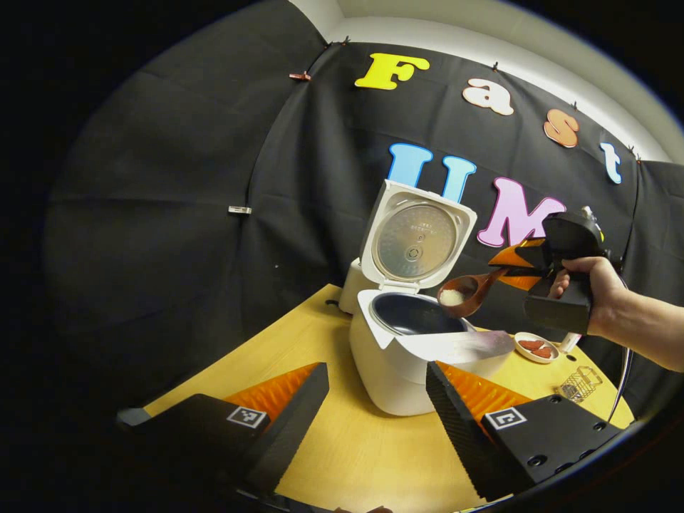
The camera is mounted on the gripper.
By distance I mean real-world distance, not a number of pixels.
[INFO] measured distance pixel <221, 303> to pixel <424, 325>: 79.1 cm.
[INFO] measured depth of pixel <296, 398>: 9.6 cm.
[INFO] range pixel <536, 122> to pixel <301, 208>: 108.9 cm.
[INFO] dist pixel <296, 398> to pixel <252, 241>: 86.4 cm.
